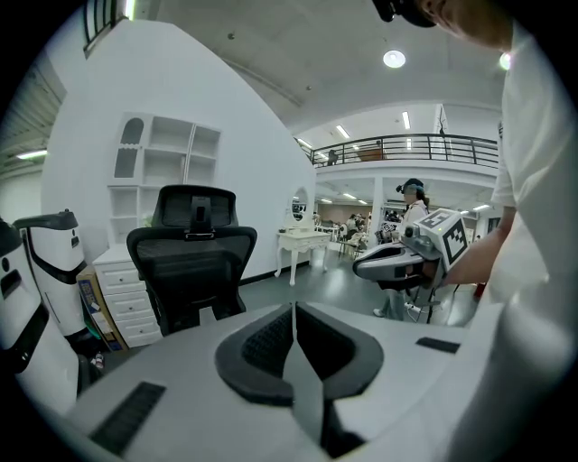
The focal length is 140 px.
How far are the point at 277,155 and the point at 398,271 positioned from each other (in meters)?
2.181

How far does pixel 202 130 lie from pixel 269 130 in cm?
103.0

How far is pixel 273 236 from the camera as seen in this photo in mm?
2137

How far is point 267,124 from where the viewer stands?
1.711 meters

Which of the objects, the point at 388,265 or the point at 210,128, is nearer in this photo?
the point at 388,265

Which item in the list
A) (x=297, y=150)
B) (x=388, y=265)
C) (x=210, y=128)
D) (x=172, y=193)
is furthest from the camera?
(x=297, y=150)

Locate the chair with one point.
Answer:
(191,263)

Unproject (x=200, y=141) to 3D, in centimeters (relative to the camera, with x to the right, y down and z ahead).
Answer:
(-94.5, -93.7, 112.2)

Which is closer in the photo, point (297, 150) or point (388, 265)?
point (388, 265)

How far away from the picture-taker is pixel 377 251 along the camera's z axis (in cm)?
21.3

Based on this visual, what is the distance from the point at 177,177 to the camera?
1016 mm

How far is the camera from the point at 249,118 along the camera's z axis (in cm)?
147.5

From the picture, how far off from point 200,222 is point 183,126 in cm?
133.3

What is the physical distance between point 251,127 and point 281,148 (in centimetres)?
59.2

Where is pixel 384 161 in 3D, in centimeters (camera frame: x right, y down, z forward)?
(270.4, -199.0, 325.6)

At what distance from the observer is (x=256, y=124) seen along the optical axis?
1.574m

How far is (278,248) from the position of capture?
7.274ft

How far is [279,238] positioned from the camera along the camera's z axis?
2.218 metres
